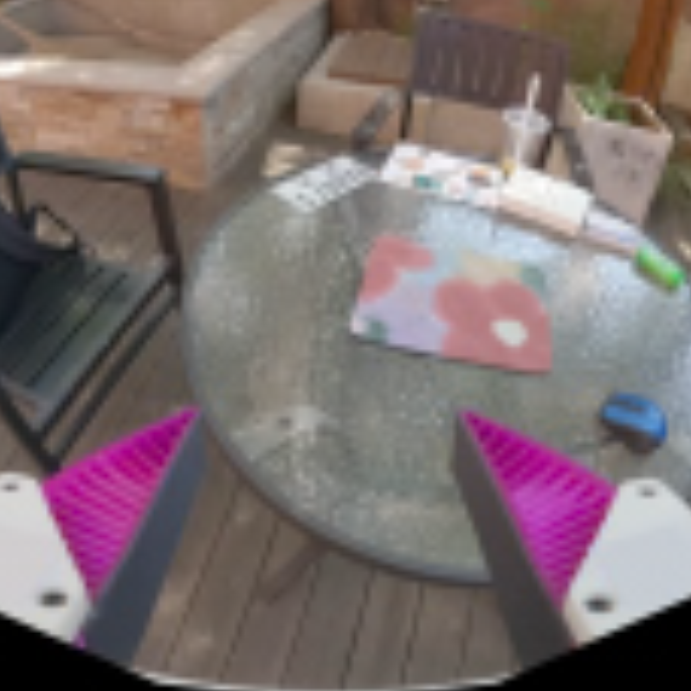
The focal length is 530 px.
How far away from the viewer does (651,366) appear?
630mm

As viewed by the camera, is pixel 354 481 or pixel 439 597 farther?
pixel 439 597

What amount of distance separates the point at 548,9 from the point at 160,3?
2.775 meters

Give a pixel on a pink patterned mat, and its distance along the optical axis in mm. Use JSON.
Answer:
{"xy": [445, 287], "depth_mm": 707}

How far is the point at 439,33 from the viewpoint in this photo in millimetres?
1325

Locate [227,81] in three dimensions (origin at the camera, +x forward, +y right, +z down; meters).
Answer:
(1.885, -0.475, -1.032)

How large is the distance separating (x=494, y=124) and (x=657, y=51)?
0.919 meters

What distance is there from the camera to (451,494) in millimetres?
514

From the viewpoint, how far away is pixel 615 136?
1.741m

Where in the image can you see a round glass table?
[318, 397]

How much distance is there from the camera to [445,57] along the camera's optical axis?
139.0 centimetres

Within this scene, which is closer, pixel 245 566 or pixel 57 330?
pixel 57 330

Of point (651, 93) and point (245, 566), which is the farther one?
point (651, 93)

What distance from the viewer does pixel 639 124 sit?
1.921m

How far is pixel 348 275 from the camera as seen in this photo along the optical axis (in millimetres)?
711

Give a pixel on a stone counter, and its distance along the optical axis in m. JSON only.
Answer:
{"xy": [136, 81], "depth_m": 1.762}

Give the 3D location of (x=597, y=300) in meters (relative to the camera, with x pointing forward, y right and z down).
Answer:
(0.713, 0.366, -0.050)

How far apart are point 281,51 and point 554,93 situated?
1.579 m

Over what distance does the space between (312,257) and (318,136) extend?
1945 mm

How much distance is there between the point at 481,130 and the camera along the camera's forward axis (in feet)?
7.665
